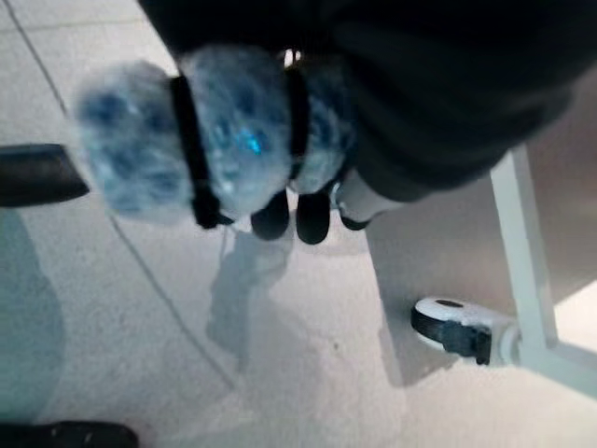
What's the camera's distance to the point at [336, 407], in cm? 49.5 centimetres
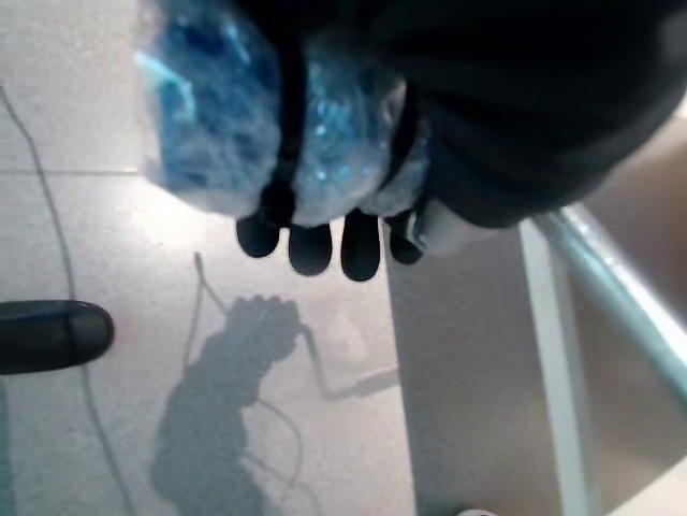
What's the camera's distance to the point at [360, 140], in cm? 7.0 centimetres
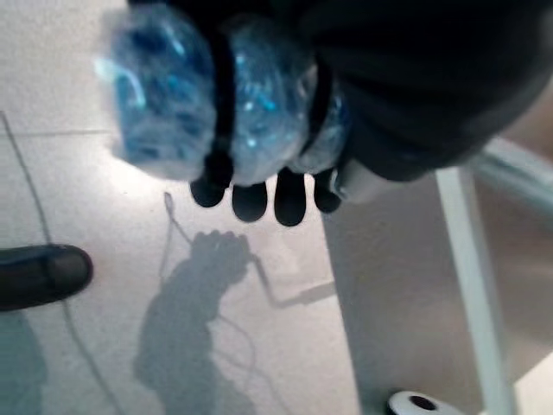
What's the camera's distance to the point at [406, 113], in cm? 6.4 centimetres
